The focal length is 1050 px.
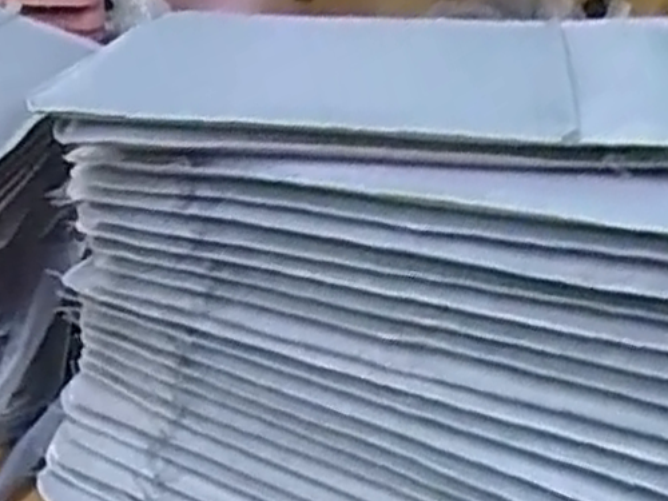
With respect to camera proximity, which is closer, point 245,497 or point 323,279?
point 323,279

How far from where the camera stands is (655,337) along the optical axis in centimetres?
45.2

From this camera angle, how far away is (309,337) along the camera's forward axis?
51.1 cm

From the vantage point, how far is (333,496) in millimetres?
537

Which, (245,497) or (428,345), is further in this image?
(245,497)

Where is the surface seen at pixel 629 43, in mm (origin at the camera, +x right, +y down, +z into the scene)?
(160, -115, 620)

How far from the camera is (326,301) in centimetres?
49.8

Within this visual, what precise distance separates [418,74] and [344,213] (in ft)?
0.752

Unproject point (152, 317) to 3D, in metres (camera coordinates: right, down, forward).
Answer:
(-0.095, 0.035, 0.542)

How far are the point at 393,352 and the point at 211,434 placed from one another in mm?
121

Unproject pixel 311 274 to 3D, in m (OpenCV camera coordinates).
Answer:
(-0.011, 0.011, 0.494)

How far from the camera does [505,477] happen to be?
0.498 m

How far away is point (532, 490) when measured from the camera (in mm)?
499

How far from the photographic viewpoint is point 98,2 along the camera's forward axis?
115.9 centimetres

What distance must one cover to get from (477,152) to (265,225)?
0.328ft

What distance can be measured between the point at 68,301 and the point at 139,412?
0.074 m

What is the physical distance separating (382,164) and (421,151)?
17 millimetres

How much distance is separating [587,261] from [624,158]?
0.149ft

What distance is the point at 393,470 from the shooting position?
51.9cm

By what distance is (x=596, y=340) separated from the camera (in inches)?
18.13
